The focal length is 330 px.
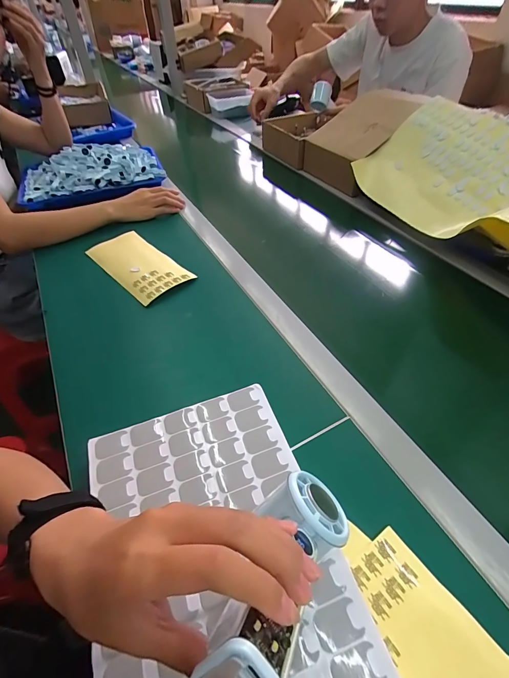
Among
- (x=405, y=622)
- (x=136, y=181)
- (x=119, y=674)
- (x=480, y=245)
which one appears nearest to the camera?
(x=119, y=674)

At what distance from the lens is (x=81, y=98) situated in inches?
44.39

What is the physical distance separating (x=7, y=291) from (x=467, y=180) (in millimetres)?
1001

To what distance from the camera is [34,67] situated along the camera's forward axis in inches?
29.69

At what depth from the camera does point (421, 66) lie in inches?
41.37

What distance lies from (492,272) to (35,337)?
40.68 inches

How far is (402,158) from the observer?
0.673 m

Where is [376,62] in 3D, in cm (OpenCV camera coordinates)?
(43.1, -98.2, 117.1)

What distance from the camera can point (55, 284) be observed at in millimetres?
581

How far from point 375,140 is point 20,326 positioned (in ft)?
3.185

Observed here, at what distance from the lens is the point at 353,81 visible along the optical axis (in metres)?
1.285

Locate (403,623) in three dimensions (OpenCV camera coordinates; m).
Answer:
(0.117, 0.223, 0.259)

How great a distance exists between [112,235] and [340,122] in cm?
59.0

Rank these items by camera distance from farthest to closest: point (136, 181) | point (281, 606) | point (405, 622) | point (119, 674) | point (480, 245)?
point (136, 181), point (480, 245), point (405, 622), point (119, 674), point (281, 606)

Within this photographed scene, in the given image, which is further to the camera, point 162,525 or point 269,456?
point 269,456

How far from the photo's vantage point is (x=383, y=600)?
26.8 cm

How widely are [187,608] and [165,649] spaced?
2.0cm

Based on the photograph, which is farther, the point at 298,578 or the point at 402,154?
the point at 402,154

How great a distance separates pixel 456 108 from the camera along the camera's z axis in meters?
0.645

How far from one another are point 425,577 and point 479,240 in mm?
529

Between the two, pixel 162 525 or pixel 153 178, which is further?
pixel 153 178

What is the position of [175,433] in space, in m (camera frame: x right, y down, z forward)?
(-0.086, 0.103, 0.360)

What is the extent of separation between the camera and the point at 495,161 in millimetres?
583
